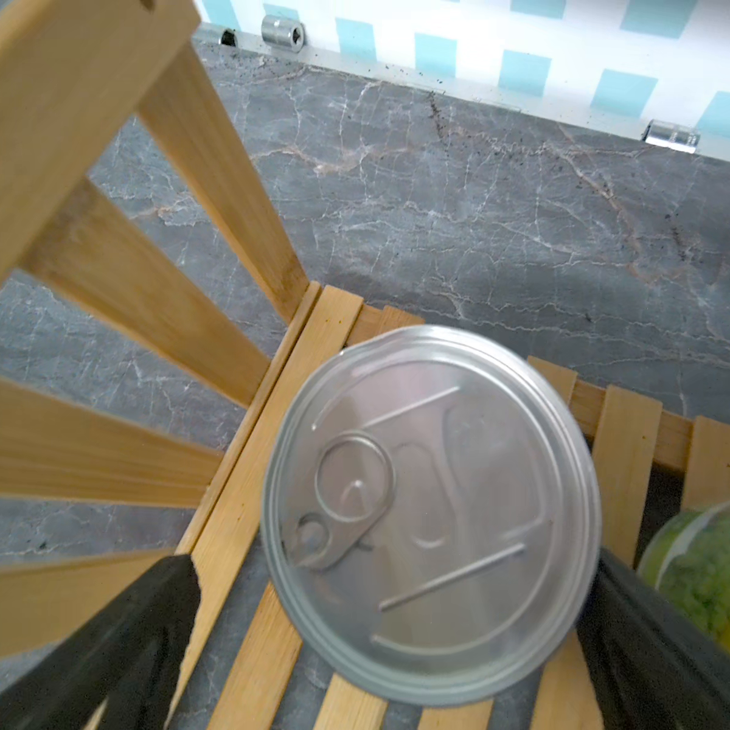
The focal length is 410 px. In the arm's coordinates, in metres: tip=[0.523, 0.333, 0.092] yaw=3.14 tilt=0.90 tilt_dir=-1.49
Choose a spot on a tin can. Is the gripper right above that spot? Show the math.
Tin can: at (430, 497)
Where the gripper would land: (385, 586)
Gap right in the image ~ 0.011 m
Gap up in the image ~ 0.018 m
Image right, in the arm's axes = (cos(yaw), sin(yaw)) = (cos(3.14), sin(3.14)) = (-1.000, 0.002)
Image up, in the arm's axes = (-sin(yaw), cos(yaw)) = (-0.002, -1.000)
Move = gap right * image right + gap up * image up = 0.011 * (-1.000, 0.002) + 0.018 * (-0.002, -1.000) = (-0.011, -0.018) m
Target = tip + move = (0.523, 0.333) + (-0.011, -0.018) = (0.512, 0.315) m
Distance to move = sqrt((-0.011)**2 + (-0.018)**2) = 0.021 m
Lined up (within 0.02 m)? 0.021 >= 0.02, so no
